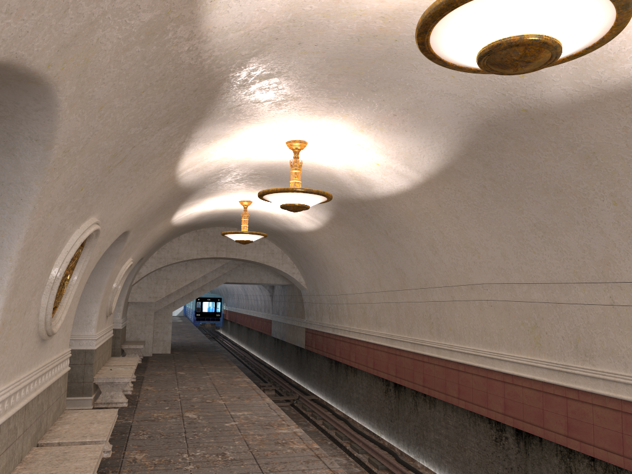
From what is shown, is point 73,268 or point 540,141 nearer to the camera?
point 540,141

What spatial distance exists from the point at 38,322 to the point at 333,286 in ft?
33.0

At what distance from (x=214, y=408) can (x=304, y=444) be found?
271cm

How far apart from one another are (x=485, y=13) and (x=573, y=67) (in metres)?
2.15

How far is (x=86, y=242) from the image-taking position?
18.3ft

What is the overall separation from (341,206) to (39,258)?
6.63 metres

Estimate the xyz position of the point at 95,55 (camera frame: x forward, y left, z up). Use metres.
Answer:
(2.68, 1.08, 0.89)

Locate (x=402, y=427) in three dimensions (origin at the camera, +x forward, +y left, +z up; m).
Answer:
(10.66, -1.68, -3.71)

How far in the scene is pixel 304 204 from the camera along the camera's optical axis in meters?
7.19

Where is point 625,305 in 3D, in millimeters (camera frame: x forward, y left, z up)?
(5344, -3022, -672)

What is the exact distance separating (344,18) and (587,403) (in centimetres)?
480

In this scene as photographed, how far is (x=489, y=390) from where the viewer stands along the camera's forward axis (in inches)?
305

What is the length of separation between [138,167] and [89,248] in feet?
3.40

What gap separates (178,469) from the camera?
604 centimetres

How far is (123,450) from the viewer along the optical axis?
6.71 metres

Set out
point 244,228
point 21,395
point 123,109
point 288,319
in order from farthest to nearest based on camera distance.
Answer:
point 288,319 > point 244,228 > point 21,395 > point 123,109

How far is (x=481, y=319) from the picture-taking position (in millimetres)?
7919

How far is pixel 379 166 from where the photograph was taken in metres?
7.71

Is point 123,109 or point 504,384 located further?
point 504,384

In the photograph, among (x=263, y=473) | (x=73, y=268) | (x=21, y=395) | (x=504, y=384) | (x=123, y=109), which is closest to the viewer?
(x=123, y=109)

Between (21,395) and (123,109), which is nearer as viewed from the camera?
(123,109)

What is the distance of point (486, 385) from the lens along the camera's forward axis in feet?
25.6
